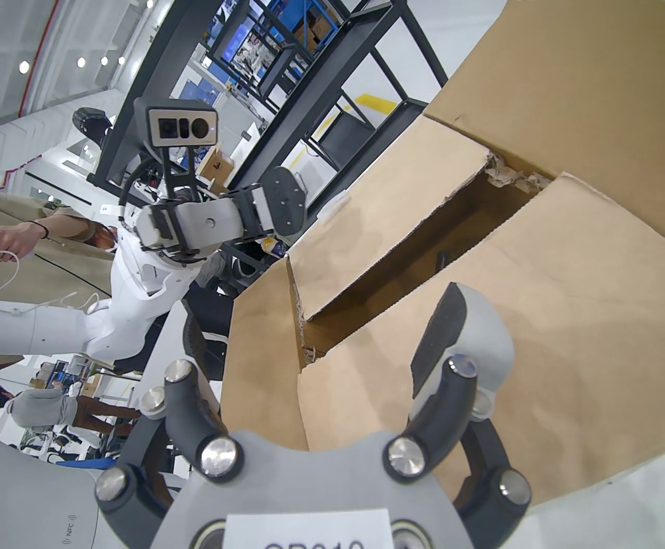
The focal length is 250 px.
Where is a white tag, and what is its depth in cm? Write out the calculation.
Location: (349, 528)
Edges: (225, 528), (390, 528)
Size in pixels = 390 − 225 = 165 px
Physical size ≈ 3.4 cm
Depth = focal length × physical size / size in pixels = 250 × 3.4 / 165 = 5.2 cm
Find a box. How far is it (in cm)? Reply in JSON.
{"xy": [562, 256], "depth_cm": 12.3}
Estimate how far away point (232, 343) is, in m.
0.330
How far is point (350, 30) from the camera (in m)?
0.750
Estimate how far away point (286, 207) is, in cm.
22.8
